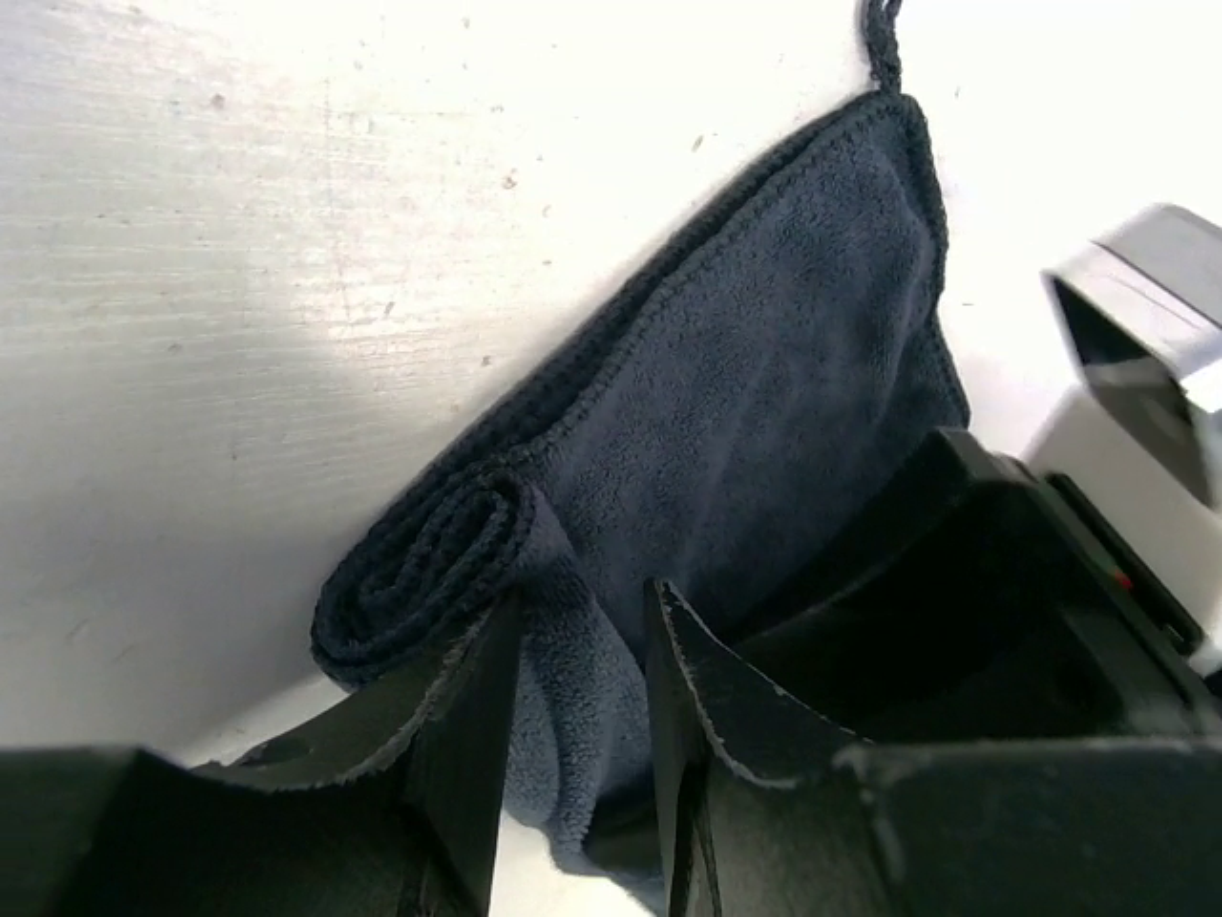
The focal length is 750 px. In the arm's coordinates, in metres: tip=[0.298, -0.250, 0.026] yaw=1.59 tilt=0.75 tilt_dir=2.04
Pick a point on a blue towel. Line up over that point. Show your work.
Blue towel: at (757, 381)
Spot straight below the gripper: (569, 576)
Offset right in the image: about 0.063 m
Offset up in the image: about 0.023 m
Image right, in the arm's axes = (cos(yaw), sin(yaw)) = (cos(1.59), sin(1.59)) = (-0.019, 1.000)
Image up, in the arm's axes = (-sin(yaw), cos(yaw)) = (-1.000, -0.019)
Move = offset right * image right + offset up * image up = 0.063 * (-0.019, 1.000) + 0.023 * (-1.000, -0.019) = (-0.024, 0.063) m
Goal = tip + move = (0.298, -0.250) + (-0.024, 0.063) = (0.274, -0.187) m
Length of the move = sqrt((-0.024)^2 + 0.063^2) = 0.067 m
Lined up already (within 0.02 m)? 0.067 >= 0.02, so no
